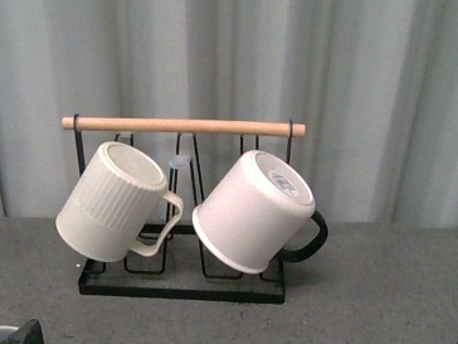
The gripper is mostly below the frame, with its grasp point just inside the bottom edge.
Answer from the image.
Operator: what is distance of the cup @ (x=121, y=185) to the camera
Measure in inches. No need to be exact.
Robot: 18 inches
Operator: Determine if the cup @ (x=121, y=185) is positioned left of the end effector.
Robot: yes
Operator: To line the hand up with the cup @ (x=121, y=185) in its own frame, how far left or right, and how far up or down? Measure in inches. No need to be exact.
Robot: left by 3 inches, down by 5 inches
